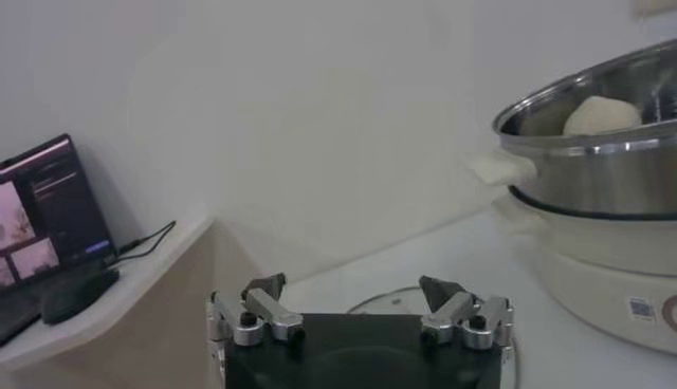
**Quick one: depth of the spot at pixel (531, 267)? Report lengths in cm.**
I'd estimate 48.0 centimetres.

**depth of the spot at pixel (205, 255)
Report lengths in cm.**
Its depth is about 72.3 centimetres.

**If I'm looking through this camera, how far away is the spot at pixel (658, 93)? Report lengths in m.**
The camera is 0.411 metres from the spot at pixel (658, 93).

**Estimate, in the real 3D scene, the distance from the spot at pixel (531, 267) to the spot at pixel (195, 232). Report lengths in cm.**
54.3 centimetres

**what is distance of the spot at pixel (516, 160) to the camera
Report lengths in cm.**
It's roughly 33.1 centimetres from the lens.

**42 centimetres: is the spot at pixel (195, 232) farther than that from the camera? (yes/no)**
Yes.

